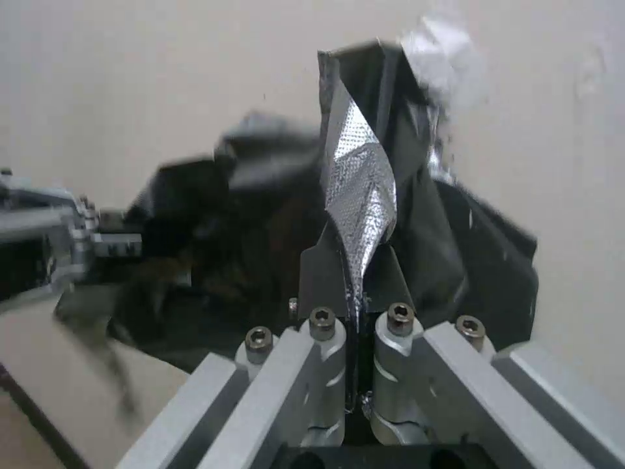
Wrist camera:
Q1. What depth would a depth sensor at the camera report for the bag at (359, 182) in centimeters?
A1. Approximately 12.6 cm

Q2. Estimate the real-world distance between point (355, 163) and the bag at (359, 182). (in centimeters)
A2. Approximately 0.7 cm

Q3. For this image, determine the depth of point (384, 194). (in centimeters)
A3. Approximately 12.2 cm

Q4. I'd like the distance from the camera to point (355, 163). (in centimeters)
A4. Approximately 12.9 cm

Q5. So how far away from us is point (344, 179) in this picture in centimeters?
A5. Approximately 12.9 cm

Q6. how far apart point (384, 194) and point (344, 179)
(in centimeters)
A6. Approximately 1.7 cm

